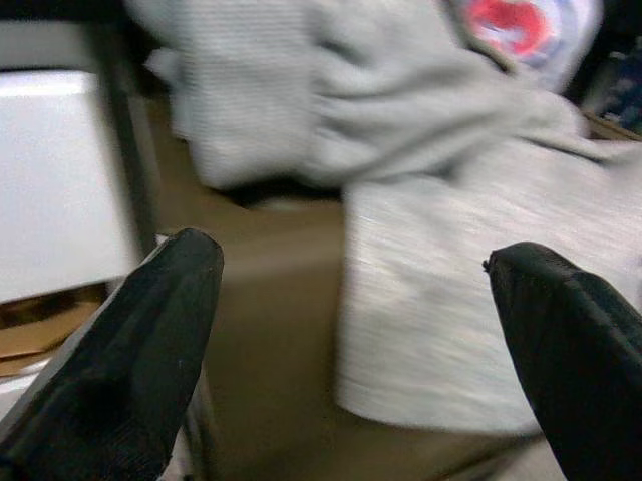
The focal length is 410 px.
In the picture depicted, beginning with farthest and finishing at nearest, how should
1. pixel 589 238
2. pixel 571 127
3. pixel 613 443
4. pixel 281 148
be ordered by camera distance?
pixel 571 127 → pixel 589 238 → pixel 281 148 → pixel 613 443

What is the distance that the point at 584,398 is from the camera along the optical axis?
0.07 metres

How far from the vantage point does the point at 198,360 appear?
0.08 meters

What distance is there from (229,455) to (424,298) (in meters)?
0.12

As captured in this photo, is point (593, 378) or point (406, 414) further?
point (406, 414)

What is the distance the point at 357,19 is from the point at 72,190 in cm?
19.9

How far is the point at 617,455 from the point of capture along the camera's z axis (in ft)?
0.20

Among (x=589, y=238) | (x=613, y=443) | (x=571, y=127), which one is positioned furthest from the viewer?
(x=571, y=127)

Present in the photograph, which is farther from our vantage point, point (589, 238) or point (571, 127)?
point (571, 127)

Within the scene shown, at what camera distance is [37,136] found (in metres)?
0.22

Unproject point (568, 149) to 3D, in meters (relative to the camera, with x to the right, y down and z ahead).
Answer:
(0.161, -0.061, 0.256)

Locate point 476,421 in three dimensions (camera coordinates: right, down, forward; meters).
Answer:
(0.072, 0.081, 0.182)

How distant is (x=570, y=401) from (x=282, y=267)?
4.47 inches

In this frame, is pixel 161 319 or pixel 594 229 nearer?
pixel 161 319

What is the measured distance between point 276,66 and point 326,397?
147mm

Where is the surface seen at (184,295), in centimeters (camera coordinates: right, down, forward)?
(-2.5, 1.0, 7.4)

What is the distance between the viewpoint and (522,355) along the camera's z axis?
87 mm

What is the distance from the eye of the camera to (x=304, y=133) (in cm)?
16.3

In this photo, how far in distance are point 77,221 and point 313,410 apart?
0.19 meters

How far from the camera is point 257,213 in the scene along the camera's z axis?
186mm

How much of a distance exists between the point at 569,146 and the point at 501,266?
20.8 centimetres

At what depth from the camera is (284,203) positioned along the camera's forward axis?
0.19m

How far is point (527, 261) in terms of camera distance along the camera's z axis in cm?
8.8
